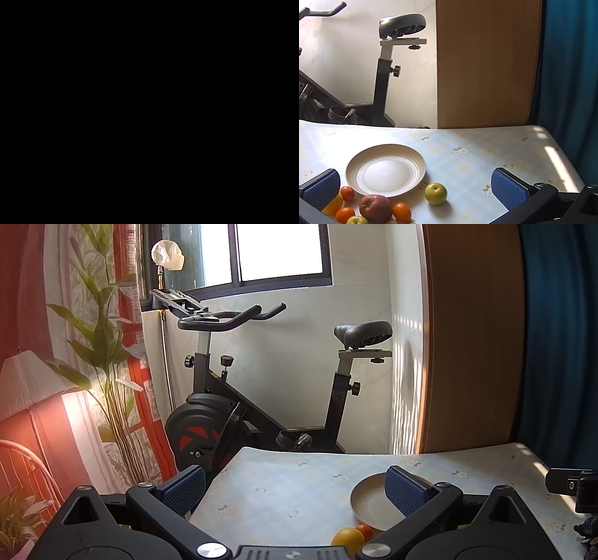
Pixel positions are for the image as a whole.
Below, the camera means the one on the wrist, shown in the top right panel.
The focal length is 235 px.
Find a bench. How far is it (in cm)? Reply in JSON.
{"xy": [504, 147], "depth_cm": 64.6}
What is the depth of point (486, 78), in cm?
67.5
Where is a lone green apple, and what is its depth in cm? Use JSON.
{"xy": [435, 193], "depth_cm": 46.5}
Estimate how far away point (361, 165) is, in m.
0.60
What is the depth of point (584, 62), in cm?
48.5
